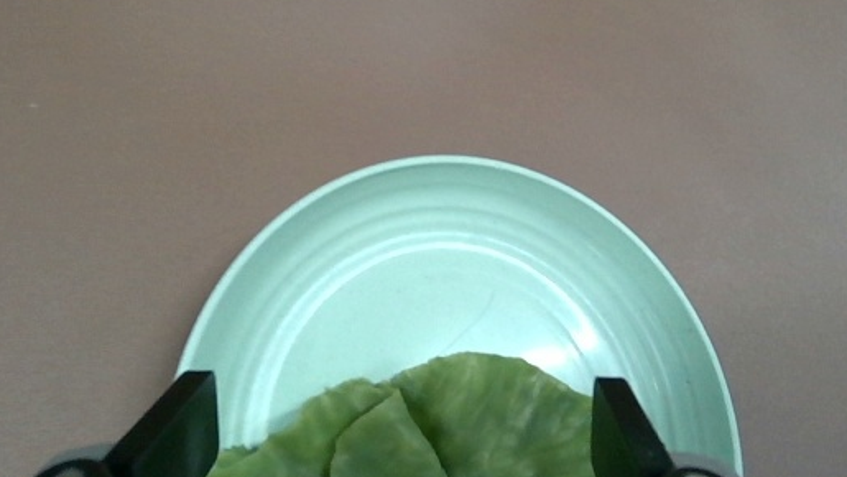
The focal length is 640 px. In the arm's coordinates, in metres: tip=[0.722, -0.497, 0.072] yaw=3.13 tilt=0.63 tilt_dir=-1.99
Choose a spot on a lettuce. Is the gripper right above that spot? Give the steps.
Lettuce: pixel (441, 456)
Where the gripper would land: (373, 427)
Error right in the picture ≈ 0.024 m
Error up in the picture ≈ -0.008 m
Picture right, in the arm's axes = (cos(yaw), sin(yaw)) = (cos(3.13), sin(3.13)) = (-1.000, 0.012)
Picture up, in the arm's axes = (-sin(yaw), cos(yaw)) = (-0.012, -1.000)
Move = error right × picture right + error up × picture up = 0.024 × (-1.000, 0.012) + (-0.008) × (-0.012, -1.000) = (-0.024, 0.008) m
Goal = tip + move = (0.722, -0.497) + (-0.024, 0.008) = (0.698, -0.489) m
Length of the move = √((-0.024)² + 0.008²) = 0.025 m
Lined up (within 0.02 m)? 0.025 ≥ 0.02, so no
